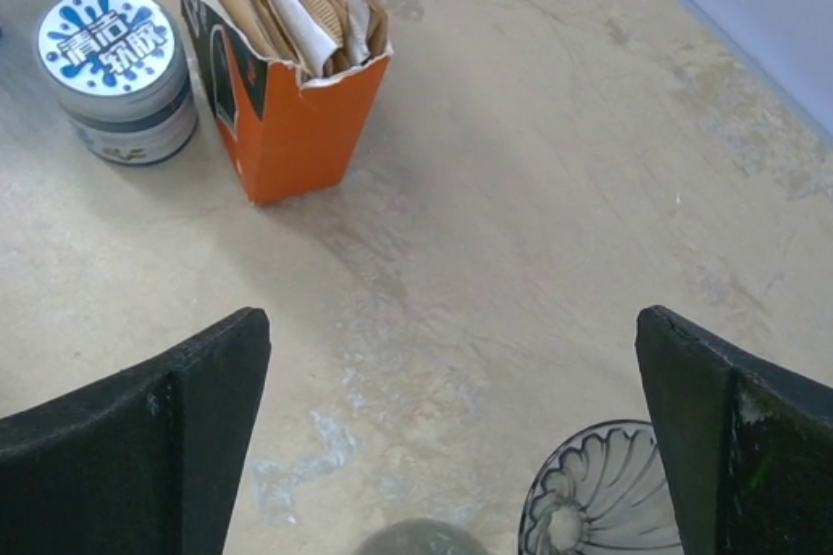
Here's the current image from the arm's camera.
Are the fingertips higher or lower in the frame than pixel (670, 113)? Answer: In the frame, the fingertips appear lower than pixel (670, 113).
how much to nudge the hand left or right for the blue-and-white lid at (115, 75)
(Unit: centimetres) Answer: 15.8 cm to the left, more or less.
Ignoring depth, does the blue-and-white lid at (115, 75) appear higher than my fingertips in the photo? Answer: Yes.
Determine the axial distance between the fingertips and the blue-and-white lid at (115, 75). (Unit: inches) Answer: About 6.6 in, forward only.
